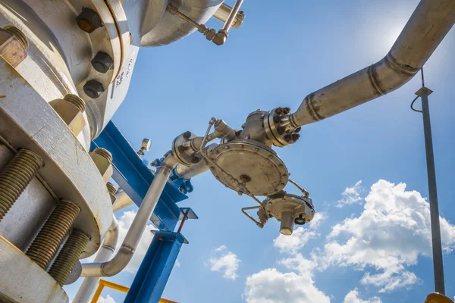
The length of the round valve cover @ (x=249, y=167) is about 0.39 m.
Seen from the camera, the round valve cover @ (x=249, y=167) lies at a depth of 2.35 m.
